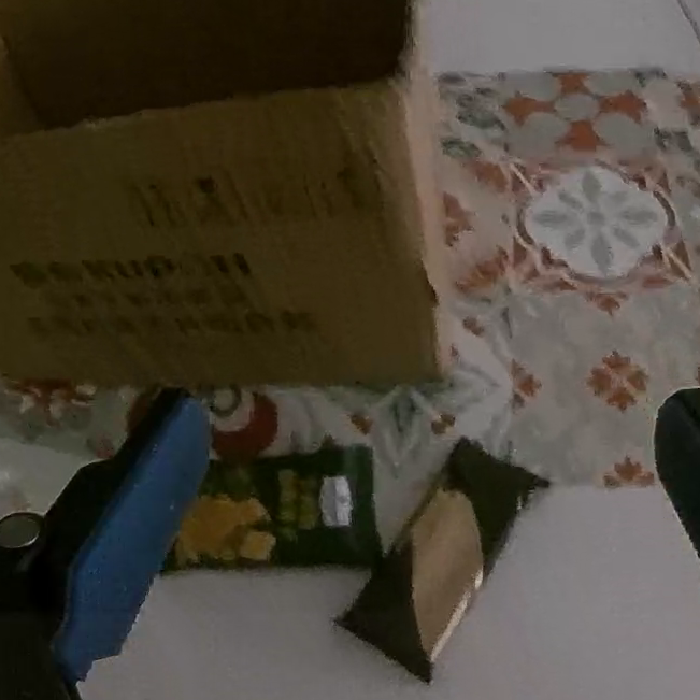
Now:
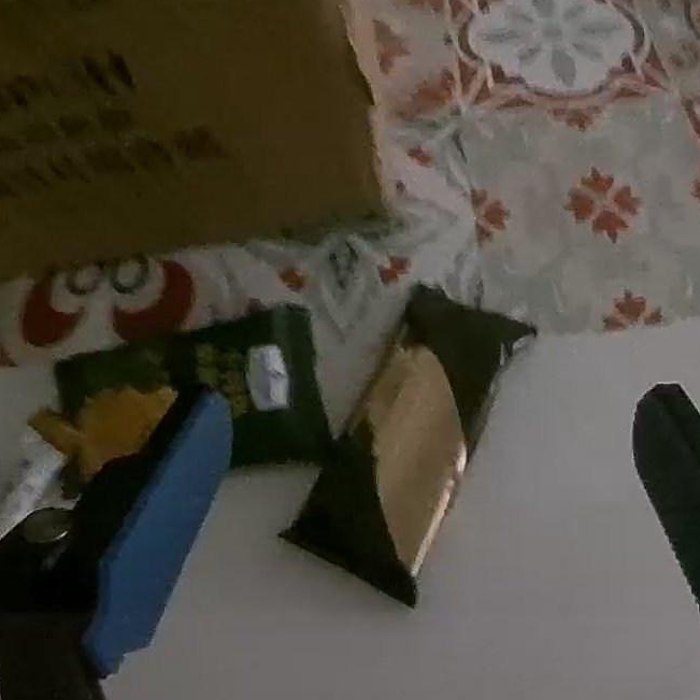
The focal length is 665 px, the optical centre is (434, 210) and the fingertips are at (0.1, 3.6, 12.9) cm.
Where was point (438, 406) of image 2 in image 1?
[466, 537]
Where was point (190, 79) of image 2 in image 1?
[297, 278]
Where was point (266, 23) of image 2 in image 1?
[360, 248]
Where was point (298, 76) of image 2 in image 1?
[382, 284]
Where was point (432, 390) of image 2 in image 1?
[463, 524]
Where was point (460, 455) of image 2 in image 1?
[478, 575]
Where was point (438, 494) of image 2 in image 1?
[458, 601]
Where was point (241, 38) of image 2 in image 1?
[340, 256]
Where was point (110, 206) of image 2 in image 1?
[214, 349]
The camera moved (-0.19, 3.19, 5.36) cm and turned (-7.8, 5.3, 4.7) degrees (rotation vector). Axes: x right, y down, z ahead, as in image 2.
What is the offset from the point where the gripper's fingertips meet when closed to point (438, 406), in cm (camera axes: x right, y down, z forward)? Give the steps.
Match in image 1: (466, 537)
Lens distortion: too large to triangulate
Estimated depth ≈ 17.3 cm
Right of the camera ≈ 0.1 cm
Down from the camera ≈ 5.3 cm
From the fingertips = (right, down, depth) − fingertips = (0.1, 5.3, 17.3) − (0.1, 3.6, 12.9) = (0.0, 1.7, 4.4) cm
If I closed now, would that point be between the fingertips? no
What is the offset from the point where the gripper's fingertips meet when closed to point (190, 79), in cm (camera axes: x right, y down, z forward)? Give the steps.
Match in image 1: (297, 278)
Lens distortion: too large to triangulate
Estimated depth ≈ 16.2 cm
Right of the camera ≈ -6.3 cm
Down from the camera ≈ -3.4 cm
From the fingertips = (right, down, depth) − fingertips = (-6.3, -3.4, 16.2) − (0.1, 3.6, 12.9) = (-6.4, -7.0, 3.3) cm
If I closed now, would that point be between the fingertips? no
